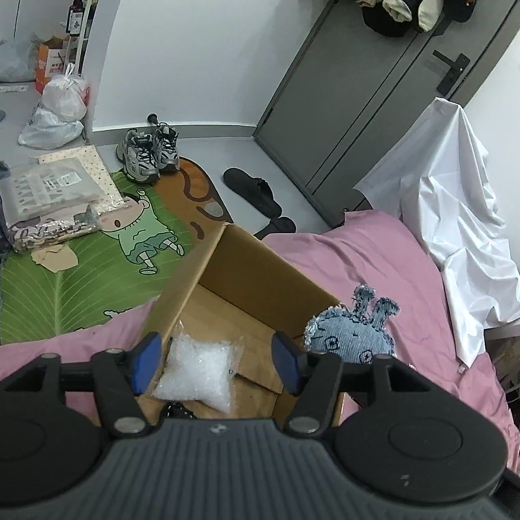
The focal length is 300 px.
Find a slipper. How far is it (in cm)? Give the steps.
Location: (255, 190)
Edge pixels: (227, 169), (281, 210)
Size in pixels = sqrt((281 - 227)**2 + (210 - 169)**2) = 68 px
Actual size ~ 28.2 cm
Depth = focal length * actual size / size in pixels = 300 * 28.2 / 68 = 124.4 cm
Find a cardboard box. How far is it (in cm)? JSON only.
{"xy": [232, 289], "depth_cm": 30.1}
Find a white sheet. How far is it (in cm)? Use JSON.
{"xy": [430, 181], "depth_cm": 56.1}
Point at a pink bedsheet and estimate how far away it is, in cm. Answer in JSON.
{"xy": [372, 250], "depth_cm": 50.0}
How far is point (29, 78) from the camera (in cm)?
111.7
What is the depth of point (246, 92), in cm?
125.2
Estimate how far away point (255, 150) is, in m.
1.485
